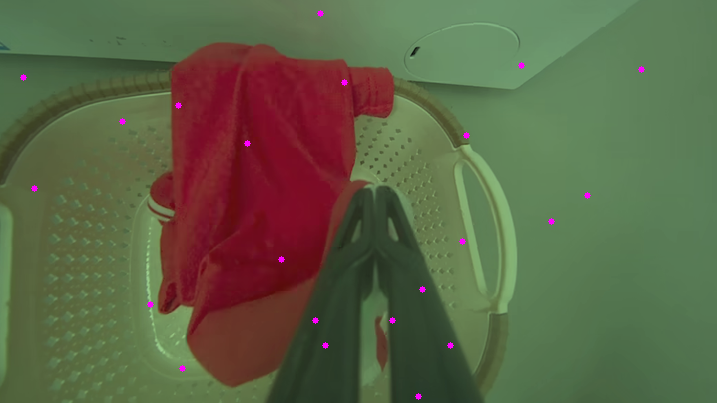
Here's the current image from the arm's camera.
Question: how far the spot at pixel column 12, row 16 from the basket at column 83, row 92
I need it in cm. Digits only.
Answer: 15.8

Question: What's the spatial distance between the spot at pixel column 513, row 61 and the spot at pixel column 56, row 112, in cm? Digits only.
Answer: 38.0

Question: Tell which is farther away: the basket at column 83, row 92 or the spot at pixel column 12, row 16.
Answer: spot at pixel column 12, row 16

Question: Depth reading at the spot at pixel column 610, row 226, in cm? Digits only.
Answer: 43.6

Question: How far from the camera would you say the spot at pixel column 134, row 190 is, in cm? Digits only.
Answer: 29.8

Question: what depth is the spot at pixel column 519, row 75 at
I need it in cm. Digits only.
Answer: 36.5

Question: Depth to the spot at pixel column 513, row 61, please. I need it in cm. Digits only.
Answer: 33.6

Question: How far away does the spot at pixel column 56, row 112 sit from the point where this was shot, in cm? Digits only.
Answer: 20.6

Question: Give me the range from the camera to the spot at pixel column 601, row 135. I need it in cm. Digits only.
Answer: 46.2

